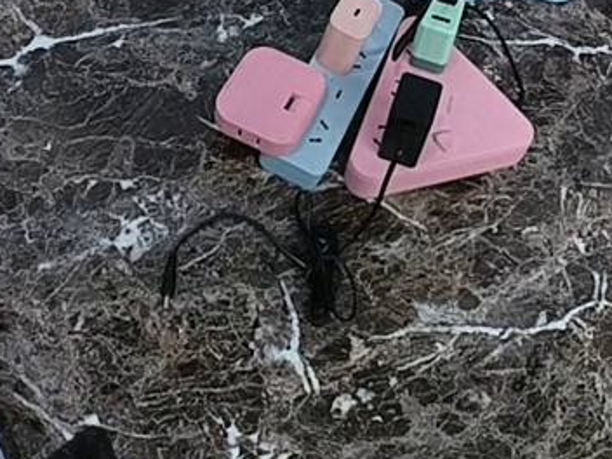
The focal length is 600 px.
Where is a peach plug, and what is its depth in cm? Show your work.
Location: (348, 30)
Edges: (328, 19), (366, 39)
Apparent size = sqrt((366 - 328)^2 + (39 - 19)^2) = 43 px
Real size ≈ 2.8 cm
Distance = focal length * real size / apparent size = 600 * 2.8 / 43 = 39.1 cm
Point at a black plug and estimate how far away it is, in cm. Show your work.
Location: (411, 117)
Edges: (395, 163), (423, 79)
Apparent size = sqrt((423 - 395)^2 + (163 - 79)^2) = 89 px
Real size ≈ 5.4 cm
Distance = focal length * real size / apparent size = 600 * 5.4 / 89 = 36.4 cm
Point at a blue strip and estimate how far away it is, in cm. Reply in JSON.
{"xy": [317, 143], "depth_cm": 37.9}
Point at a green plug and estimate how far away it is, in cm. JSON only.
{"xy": [437, 35], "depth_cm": 39.1}
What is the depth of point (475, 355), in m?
0.368
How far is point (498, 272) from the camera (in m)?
0.403
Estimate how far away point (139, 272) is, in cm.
33.0
